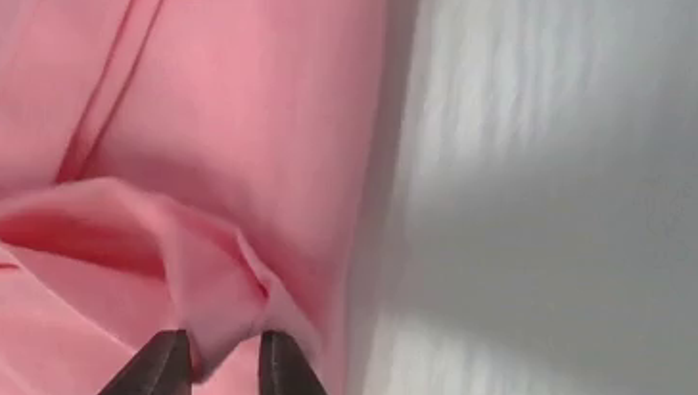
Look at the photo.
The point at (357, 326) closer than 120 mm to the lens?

no

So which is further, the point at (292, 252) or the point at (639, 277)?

That's the point at (292, 252).

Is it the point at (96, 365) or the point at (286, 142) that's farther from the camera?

The point at (96, 365) is further away.

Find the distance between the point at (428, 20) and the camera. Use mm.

That's 141 mm.

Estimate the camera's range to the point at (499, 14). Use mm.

The point at (499, 14) sits about 135 mm away.

